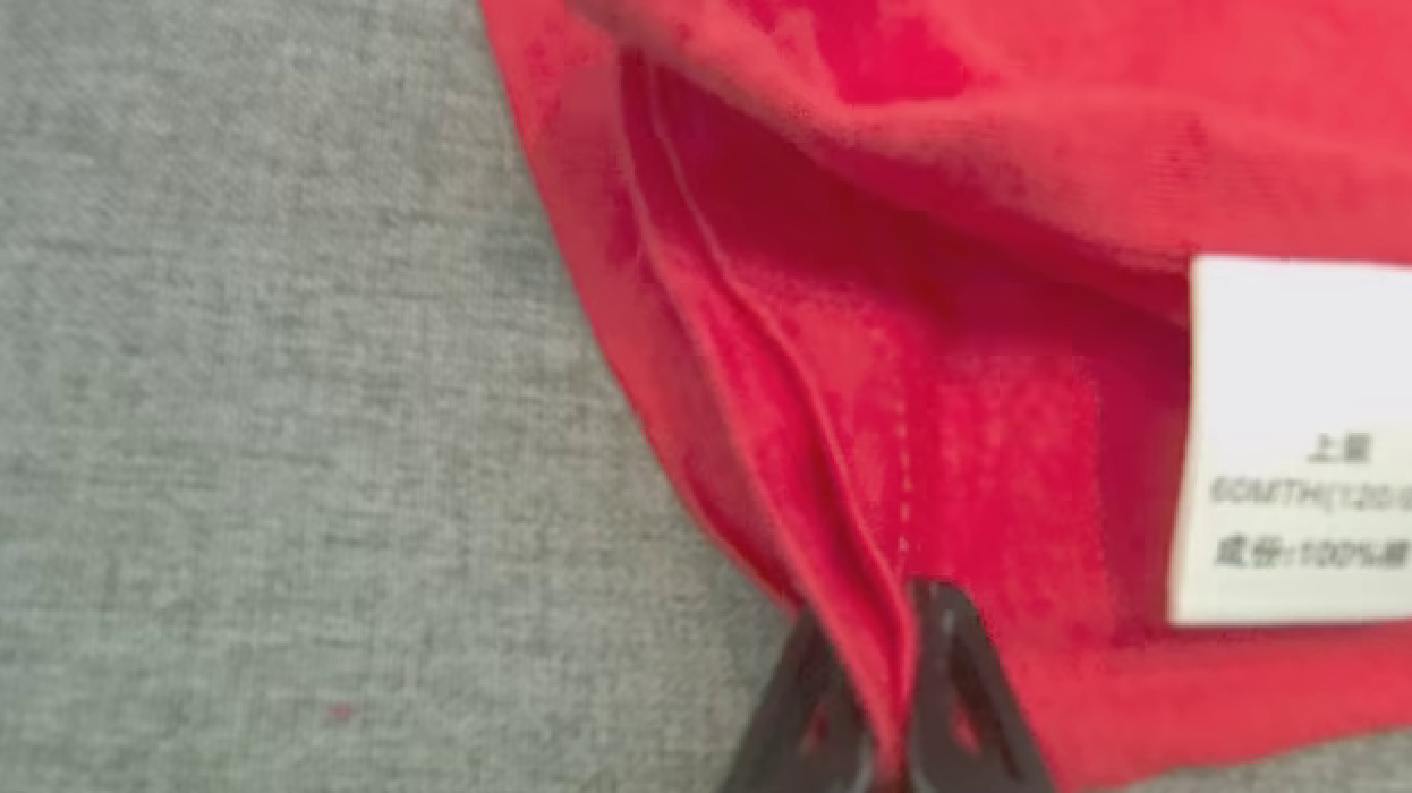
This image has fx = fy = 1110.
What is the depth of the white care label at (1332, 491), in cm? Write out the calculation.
Real size ≈ 3.3 cm
Endpoints: (1323, 625), (1350, 263)
Size in the image = √((1350 - 1323)² + (625 - 263)²) = 363 px
Distance = focal length × real size / size in the image = 1110 × 3.3 / 363 = 10.1 cm
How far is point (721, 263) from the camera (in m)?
0.103
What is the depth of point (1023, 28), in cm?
12.4
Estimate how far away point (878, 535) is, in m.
0.100
